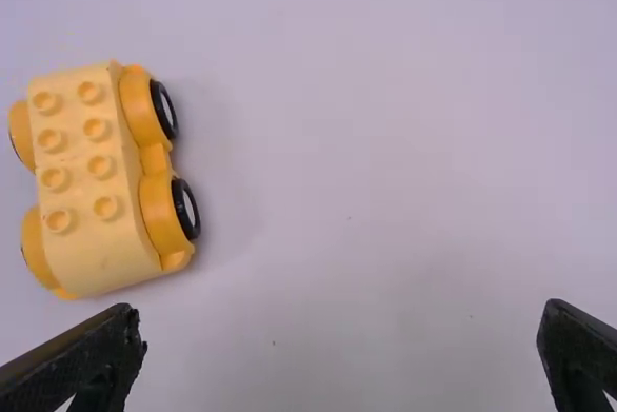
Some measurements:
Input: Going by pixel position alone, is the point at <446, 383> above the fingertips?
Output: no
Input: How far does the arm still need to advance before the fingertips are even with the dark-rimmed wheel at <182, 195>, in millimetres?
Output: 72 mm
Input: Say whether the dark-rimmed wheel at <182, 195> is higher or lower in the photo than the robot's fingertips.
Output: higher
